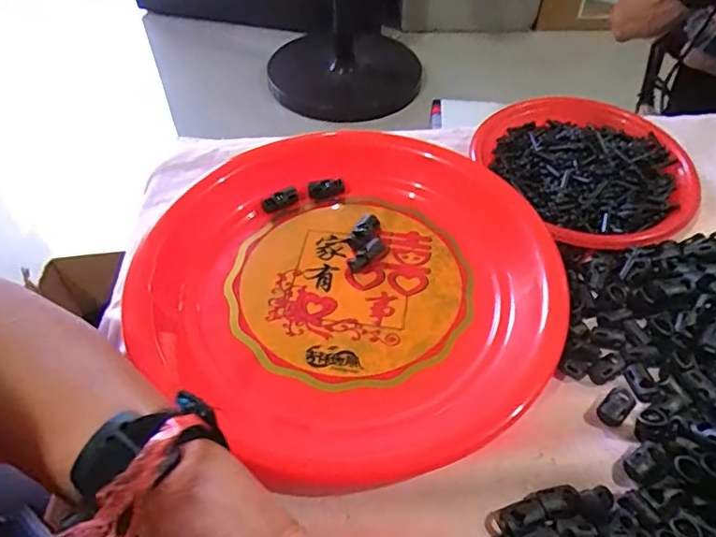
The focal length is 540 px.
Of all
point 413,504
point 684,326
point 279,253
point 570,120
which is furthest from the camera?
point 570,120

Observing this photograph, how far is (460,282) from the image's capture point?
347 mm

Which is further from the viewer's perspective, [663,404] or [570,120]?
[570,120]

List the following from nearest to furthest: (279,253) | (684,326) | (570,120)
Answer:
(684,326)
(279,253)
(570,120)

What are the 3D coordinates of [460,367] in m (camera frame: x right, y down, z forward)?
(0.060, 0.058, 0.312)

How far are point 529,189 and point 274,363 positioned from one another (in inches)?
8.78

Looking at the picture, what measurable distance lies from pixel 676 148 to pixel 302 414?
1.121 ft

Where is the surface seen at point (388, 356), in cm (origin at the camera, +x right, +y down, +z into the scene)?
(1.8, 5.2, 31.5)

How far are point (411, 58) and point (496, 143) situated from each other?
3.669ft

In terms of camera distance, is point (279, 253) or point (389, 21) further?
point (389, 21)

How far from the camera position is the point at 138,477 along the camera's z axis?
0.20 m

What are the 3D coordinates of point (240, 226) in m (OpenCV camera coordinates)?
(-0.083, -0.029, 0.381)

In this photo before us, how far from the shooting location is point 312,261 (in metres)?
0.36

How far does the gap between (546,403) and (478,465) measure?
5.7 cm

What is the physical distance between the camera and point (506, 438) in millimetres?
276

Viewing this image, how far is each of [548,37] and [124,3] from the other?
1278mm

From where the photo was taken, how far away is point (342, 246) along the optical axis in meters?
0.36

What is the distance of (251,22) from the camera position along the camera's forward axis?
1.56 m

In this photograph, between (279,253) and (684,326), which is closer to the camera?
(684,326)

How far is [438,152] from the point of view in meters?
0.40

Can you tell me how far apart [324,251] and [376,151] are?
0.304 feet

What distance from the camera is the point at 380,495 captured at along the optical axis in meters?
0.27

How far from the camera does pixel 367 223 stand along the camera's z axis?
370mm
